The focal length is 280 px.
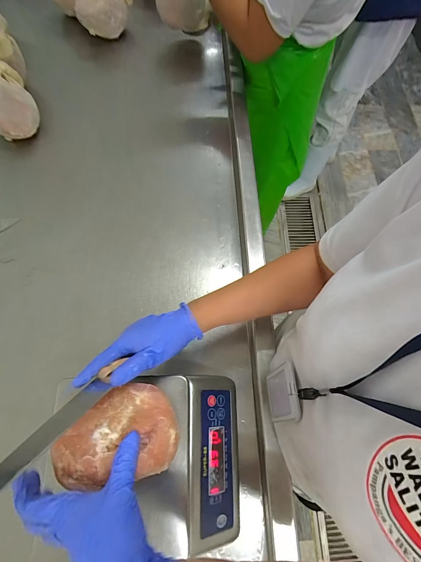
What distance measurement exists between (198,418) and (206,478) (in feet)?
0.259

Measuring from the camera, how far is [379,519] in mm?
188

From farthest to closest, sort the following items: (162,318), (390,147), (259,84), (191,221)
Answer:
(390,147)
(259,84)
(191,221)
(162,318)

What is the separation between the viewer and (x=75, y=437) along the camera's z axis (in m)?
0.313

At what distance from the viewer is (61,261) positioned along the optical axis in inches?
23.85

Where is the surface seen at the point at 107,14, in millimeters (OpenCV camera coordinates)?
(-296, -767, 826)

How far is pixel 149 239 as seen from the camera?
2.026 ft

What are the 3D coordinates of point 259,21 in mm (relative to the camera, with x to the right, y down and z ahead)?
(104, -544, 597)

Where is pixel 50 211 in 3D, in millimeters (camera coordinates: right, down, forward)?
(-368, -159, 657)

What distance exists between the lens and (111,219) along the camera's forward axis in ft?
2.105

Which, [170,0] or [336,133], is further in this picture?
[336,133]

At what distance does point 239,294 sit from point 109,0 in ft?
3.311

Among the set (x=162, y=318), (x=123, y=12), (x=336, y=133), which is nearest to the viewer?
(x=162, y=318)

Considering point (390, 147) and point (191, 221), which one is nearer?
point (191, 221)

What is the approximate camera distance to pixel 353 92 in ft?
3.766

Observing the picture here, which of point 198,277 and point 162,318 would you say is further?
point 198,277

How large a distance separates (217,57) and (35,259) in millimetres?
755

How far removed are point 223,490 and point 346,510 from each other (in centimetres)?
24.1

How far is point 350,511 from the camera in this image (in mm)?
211

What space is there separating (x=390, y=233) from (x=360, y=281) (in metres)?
0.046

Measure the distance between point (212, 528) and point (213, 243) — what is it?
1.558ft

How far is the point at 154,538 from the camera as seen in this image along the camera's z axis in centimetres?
33.0

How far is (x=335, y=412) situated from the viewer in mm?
238
